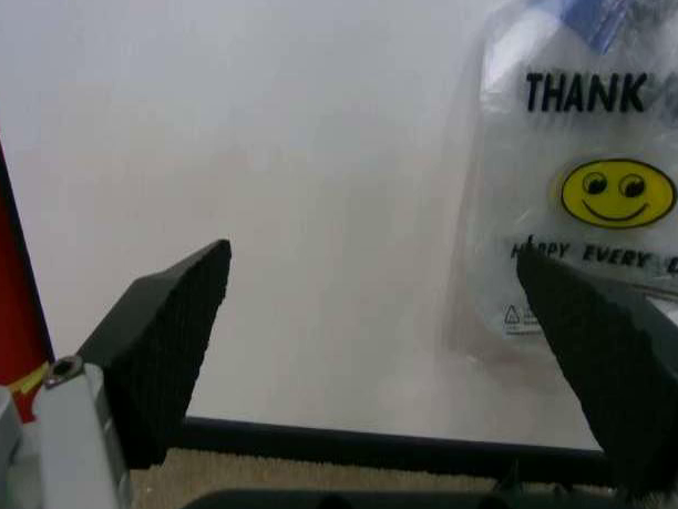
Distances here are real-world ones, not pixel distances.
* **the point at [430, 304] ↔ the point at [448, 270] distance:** 5.1 centimetres
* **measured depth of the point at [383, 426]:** 65.6 centimetres
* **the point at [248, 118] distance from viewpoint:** 48.7 centimetres
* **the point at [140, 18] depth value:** 45.5 centimetres
